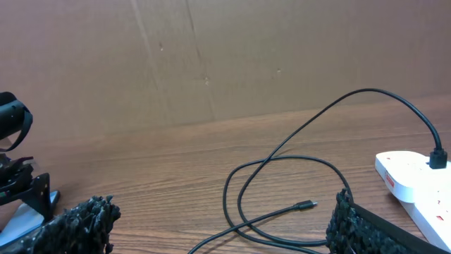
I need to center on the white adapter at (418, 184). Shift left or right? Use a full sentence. For alignment with the white adapter at (418, 184), the direction of travel is right.
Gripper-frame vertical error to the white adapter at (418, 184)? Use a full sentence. The up/down move of the end effector in its own frame that lines it up with the white adapter at (418, 184) is 3.6 inches down.
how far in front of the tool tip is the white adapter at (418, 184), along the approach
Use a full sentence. Along where the gripper points, the separation between its tips and the white adapter at (418, 184) is 5.1 inches.
